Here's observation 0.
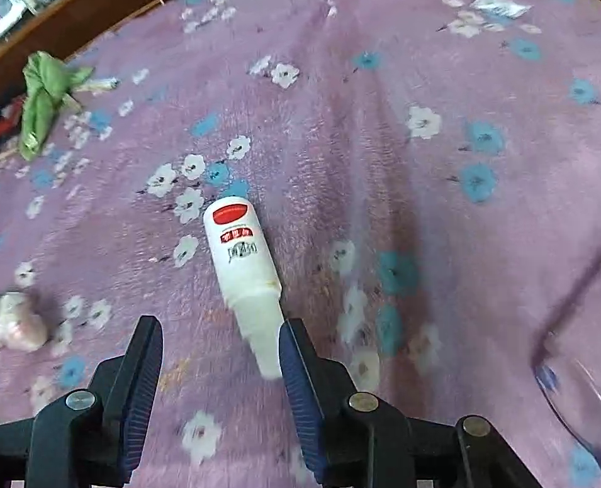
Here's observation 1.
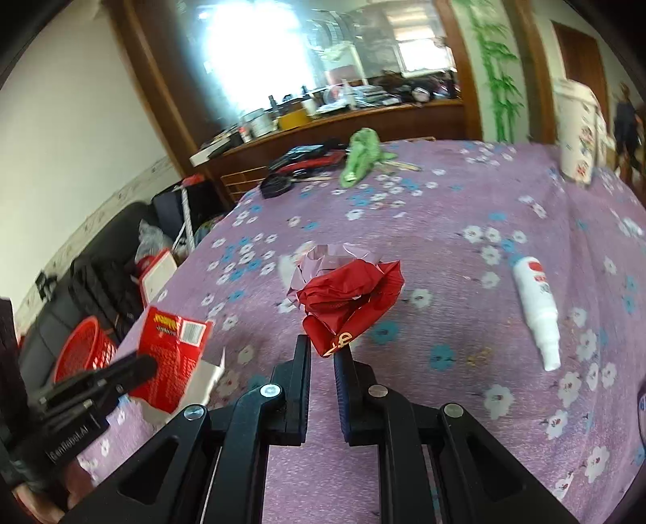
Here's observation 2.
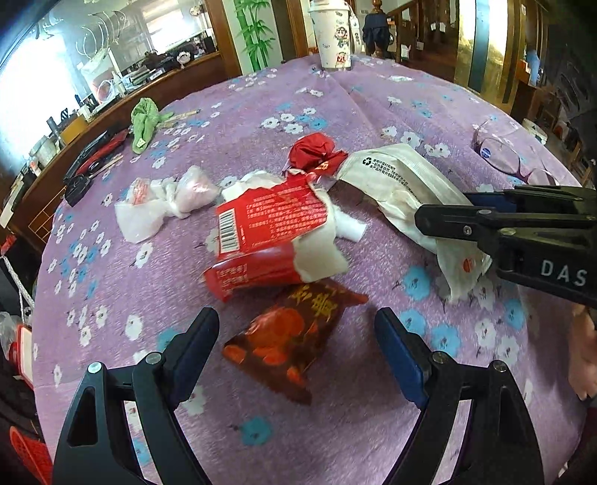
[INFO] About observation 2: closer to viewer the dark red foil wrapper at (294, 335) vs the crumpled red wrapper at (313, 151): The dark red foil wrapper
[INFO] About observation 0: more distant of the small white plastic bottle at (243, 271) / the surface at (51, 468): The small white plastic bottle at (243, 271)
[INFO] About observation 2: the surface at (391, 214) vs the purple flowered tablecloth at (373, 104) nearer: The surface at (391, 214)
